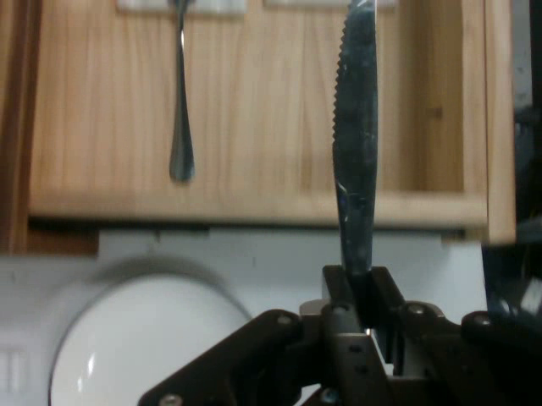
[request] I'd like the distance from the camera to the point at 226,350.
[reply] The point at 226,350 is at a depth of 118 mm.
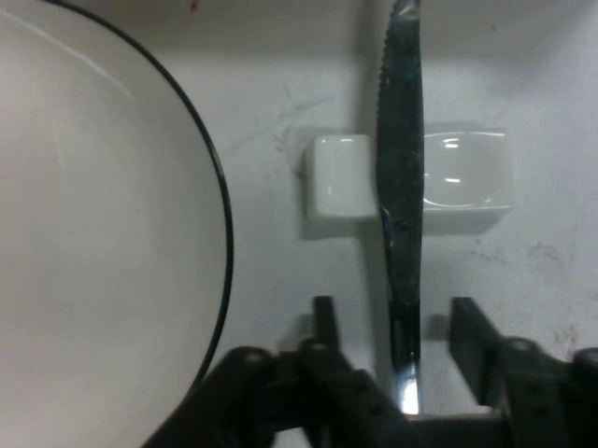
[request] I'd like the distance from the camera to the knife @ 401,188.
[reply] The knife @ 401,188 is at a depth of 196 mm.
